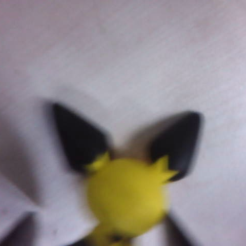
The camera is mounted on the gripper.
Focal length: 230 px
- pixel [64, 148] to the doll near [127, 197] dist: 3 centimeters
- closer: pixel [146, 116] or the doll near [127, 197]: the doll near [127, 197]
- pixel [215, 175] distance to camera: 12 centimeters
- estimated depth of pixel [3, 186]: 11 centimeters
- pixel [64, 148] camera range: 10 centimeters
